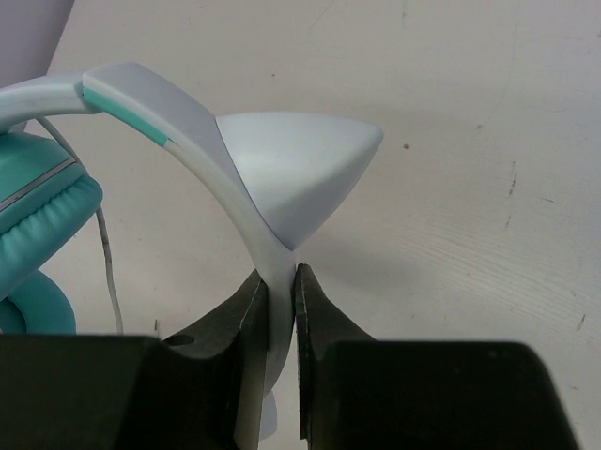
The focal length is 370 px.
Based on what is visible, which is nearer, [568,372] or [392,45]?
[568,372]

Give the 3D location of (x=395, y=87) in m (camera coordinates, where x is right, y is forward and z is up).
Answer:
(0.108, 0.416, 0.163)

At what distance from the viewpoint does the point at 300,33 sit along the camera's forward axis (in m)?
0.480

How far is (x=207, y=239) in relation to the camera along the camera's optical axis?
488 millimetres

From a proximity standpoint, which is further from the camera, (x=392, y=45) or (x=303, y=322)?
(x=392, y=45)

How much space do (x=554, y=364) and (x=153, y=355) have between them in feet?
1.253

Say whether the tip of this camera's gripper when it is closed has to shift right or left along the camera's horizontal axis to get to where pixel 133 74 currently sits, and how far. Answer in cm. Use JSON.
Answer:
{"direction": "left", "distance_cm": 3.9}

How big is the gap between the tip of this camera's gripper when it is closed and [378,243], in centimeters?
26.3

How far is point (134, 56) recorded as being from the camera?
60.7 cm

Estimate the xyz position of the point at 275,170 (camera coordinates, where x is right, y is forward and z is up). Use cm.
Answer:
(-0.7, 10.5, 1.7)

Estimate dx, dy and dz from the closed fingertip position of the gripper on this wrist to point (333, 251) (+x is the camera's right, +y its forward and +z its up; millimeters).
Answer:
(44, 266, -7)

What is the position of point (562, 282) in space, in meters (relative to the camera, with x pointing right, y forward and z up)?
(0.234, 0.325, -0.047)

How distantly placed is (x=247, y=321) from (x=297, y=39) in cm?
47.8

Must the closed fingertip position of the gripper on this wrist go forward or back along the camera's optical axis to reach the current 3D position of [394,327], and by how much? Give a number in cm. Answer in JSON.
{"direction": "forward", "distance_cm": 22.7}

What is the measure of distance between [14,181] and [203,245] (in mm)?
387

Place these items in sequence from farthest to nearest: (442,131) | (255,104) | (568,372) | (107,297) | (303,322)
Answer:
(107,297)
(255,104)
(442,131)
(568,372)
(303,322)

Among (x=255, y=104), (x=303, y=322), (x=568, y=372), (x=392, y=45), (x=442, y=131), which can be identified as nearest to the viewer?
(x=303, y=322)

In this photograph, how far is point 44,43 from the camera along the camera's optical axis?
2.327 feet

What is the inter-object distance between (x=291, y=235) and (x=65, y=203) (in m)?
0.073

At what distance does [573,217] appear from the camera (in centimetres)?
32.9

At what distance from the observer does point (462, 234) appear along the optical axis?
36.5 cm

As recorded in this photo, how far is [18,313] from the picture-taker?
0.157 meters

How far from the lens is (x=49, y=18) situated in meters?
0.703

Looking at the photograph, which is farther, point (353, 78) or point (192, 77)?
point (192, 77)

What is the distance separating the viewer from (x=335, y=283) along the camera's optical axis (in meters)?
0.409

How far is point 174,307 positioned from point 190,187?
0.166 metres

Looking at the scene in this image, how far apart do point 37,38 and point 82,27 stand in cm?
10.0
